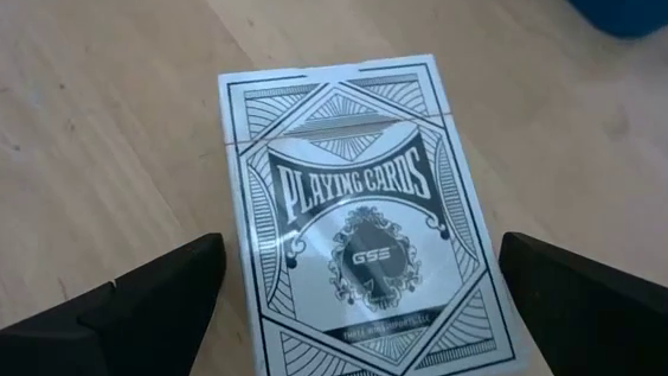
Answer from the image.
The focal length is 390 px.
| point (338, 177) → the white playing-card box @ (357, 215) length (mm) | 11 |
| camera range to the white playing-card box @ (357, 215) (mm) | 95 |
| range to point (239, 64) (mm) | 121 |
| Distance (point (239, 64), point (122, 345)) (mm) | 88 |
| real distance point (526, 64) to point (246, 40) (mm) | 99 |
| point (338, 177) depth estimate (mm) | 97 |
